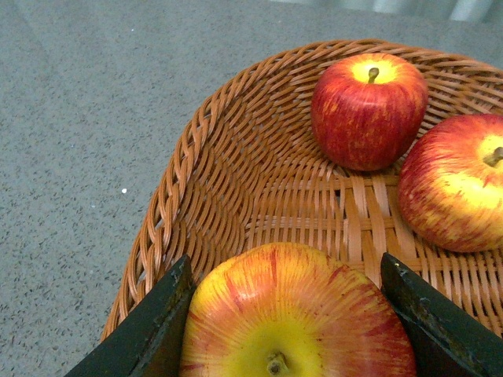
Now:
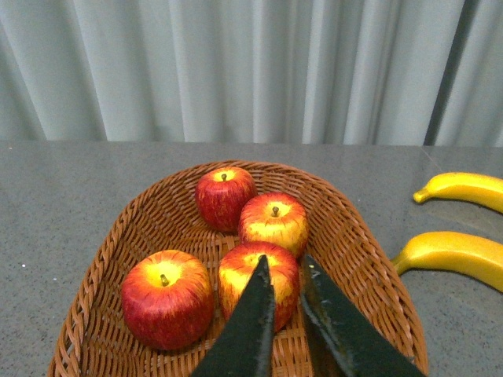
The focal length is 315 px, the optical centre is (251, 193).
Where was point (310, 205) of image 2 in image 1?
out of view
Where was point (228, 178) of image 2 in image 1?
[382, 78]
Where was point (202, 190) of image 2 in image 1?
[333, 97]
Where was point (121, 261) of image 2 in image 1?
[191, 219]
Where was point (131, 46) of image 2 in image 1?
out of view
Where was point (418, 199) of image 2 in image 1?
out of view
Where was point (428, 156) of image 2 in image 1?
out of view
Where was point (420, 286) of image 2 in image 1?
out of view
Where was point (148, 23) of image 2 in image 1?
out of view
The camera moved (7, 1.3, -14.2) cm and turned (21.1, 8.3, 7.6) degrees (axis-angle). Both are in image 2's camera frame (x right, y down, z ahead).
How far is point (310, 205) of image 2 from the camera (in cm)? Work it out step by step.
Same point in image 1: out of view, so can't triangulate
Estimated depth ≈ 36.3 cm
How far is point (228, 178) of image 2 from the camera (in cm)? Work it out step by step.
Same point in image 1: (382, 78)
Lens distortion: small
Without the rotation = (382, 78) rotated by (-21.1, -8.3, -7.6) degrees = (317, 189)
Parallax in x = 317 - 228 = 89 px
Pixels from centre = 317 - 251 = 66 px
Depth = (focal length * move right - pixels from centre * move ahead) / parallax = (315 * 7 - 66 * (-14.2)) / 89 = (2205 - (-937.2)) / 89 = 3142.2 / 89 = 35.3 cm
